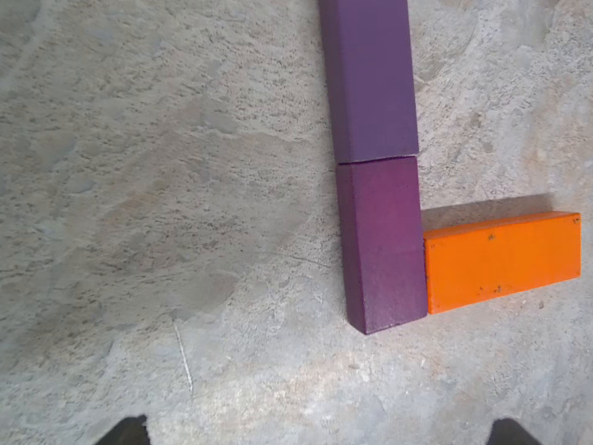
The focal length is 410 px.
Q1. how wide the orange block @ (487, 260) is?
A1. 3 cm

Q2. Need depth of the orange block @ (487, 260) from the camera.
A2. 17 cm

